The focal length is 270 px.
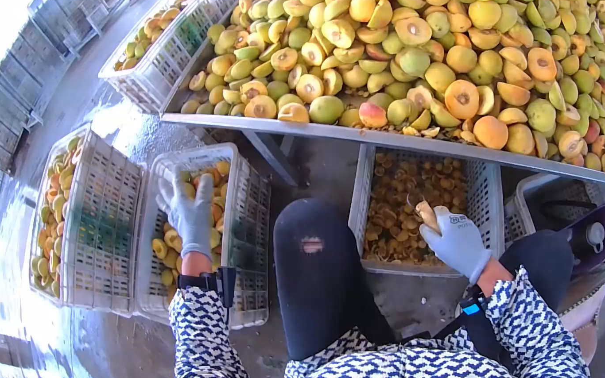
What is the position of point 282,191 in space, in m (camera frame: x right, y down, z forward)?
(-0.070, 0.011, 0.951)

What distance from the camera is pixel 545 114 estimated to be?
329 mm

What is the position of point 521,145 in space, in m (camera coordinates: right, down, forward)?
(0.379, -0.071, 0.358)

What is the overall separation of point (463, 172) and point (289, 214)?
619 mm

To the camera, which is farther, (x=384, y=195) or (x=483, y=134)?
(x=384, y=195)

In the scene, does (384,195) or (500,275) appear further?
(384,195)

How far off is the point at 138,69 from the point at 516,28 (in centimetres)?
91.6

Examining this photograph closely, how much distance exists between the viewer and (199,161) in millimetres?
830

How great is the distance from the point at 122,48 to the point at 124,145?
0.70m

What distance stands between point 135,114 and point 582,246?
2.09m

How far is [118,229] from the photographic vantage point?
2.210 ft

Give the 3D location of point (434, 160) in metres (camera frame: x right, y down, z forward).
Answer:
(0.431, -0.091, 0.816)

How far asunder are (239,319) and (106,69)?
96.4cm

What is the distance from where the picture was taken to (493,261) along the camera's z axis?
0.29m

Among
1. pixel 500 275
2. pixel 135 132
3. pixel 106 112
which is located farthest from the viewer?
pixel 106 112

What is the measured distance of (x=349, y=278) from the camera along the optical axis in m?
0.42

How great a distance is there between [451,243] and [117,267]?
0.82m

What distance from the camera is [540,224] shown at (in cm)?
56.7

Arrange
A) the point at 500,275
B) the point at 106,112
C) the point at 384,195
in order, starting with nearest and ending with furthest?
the point at 500,275 → the point at 384,195 → the point at 106,112

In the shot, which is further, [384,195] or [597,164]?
[384,195]

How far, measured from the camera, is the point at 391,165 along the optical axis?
0.85 meters

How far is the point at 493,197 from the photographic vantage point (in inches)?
20.35

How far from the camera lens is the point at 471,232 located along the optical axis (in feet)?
1.08
